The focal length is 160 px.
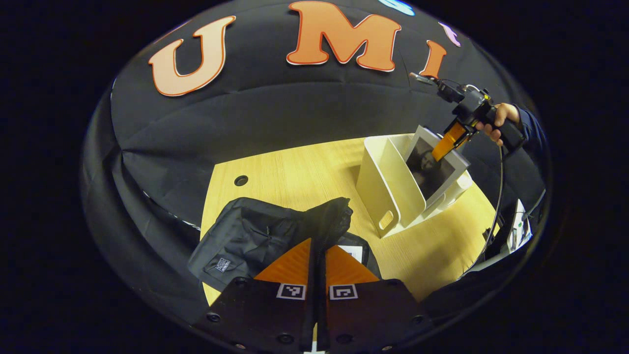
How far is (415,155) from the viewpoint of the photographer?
0.367 m

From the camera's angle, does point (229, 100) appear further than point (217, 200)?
No

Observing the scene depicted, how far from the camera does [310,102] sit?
1.619ft

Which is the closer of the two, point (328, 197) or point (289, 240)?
point (289, 240)

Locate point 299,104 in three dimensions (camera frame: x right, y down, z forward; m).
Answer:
(-0.046, -0.304, 0.492)

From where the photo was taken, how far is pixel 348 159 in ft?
2.107

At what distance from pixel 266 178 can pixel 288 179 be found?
90 mm

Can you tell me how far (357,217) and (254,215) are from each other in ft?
0.993

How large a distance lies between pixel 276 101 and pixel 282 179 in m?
0.325

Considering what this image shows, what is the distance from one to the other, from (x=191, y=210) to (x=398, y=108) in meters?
1.409

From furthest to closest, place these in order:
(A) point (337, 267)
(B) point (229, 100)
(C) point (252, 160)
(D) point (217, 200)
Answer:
(C) point (252, 160) → (D) point (217, 200) → (B) point (229, 100) → (A) point (337, 267)

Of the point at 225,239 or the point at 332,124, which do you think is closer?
the point at 225,239

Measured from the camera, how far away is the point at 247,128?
534mm

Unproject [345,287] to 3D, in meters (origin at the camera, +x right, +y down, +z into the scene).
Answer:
(0.018, 0.066, 0.066)

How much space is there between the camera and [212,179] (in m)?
0.604

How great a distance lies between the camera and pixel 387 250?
1.232 ft

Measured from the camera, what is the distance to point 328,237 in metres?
0.130

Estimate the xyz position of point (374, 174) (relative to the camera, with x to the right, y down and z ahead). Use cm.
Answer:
(16.2, -1.8, 38.6)

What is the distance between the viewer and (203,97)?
36.4 centimetres

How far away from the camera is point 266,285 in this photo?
2.55 inches

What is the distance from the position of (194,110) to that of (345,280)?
2.146 feet

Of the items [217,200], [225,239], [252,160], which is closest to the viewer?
[225,239]

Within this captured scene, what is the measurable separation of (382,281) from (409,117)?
827mm
